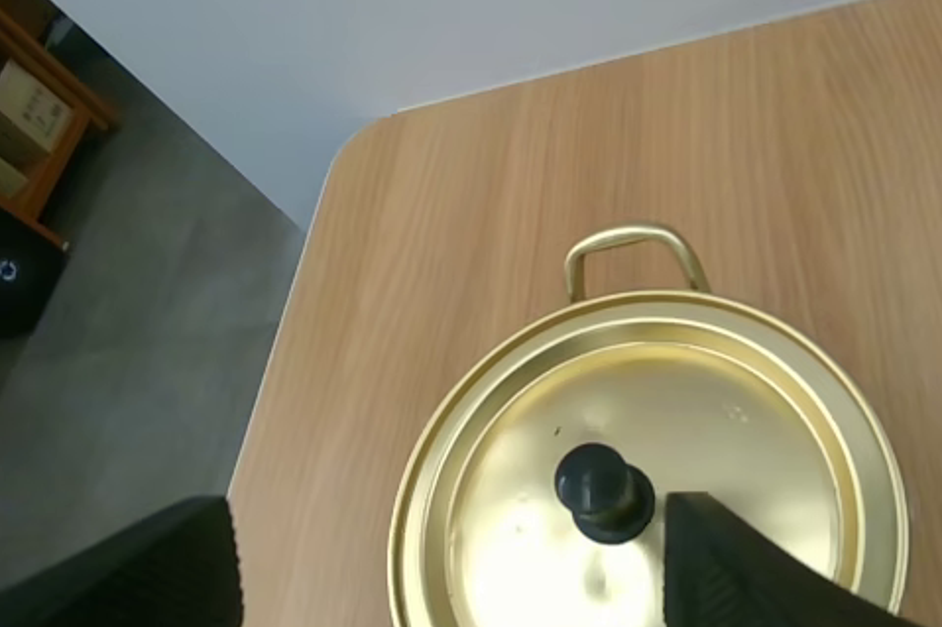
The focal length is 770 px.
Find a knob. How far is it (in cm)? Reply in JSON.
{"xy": [602, 488], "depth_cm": 22.6}
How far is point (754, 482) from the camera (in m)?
0.24
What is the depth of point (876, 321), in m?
0.33
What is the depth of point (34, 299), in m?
1.93
